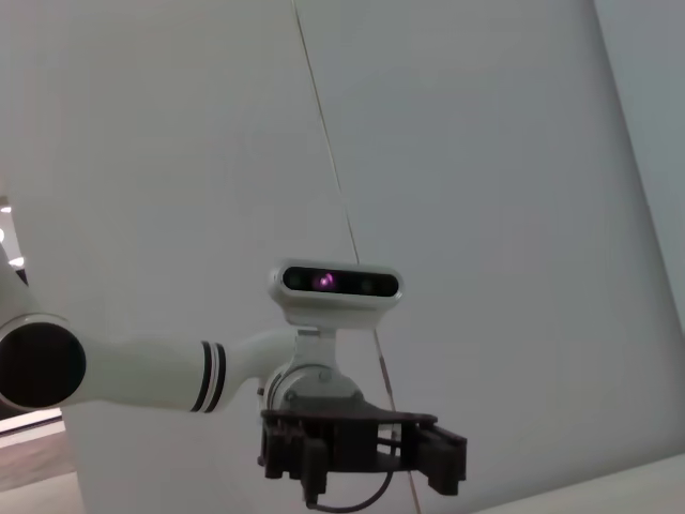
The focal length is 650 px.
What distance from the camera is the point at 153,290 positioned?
0.842m

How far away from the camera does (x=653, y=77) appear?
812 millimetres

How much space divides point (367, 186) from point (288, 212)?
0.110 metres

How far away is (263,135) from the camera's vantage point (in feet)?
2.772

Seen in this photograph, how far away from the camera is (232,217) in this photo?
846mm

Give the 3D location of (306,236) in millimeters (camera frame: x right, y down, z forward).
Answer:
(-57, -30, 853)

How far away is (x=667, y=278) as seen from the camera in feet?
2.918

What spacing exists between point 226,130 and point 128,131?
12.3cm

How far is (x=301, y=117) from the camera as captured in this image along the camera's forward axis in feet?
2.779

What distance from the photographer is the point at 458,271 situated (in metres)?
0.872

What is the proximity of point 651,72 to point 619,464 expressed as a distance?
51.8 cm

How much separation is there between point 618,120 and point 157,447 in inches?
29.18

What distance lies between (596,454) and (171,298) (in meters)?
0.608

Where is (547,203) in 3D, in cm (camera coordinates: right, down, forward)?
(26.6, -7.3, 87.5)

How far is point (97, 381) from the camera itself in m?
0.496

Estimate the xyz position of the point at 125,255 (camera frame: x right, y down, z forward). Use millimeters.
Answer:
(-289, -4, 840)

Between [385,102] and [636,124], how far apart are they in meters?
0.329

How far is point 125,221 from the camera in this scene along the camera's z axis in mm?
838
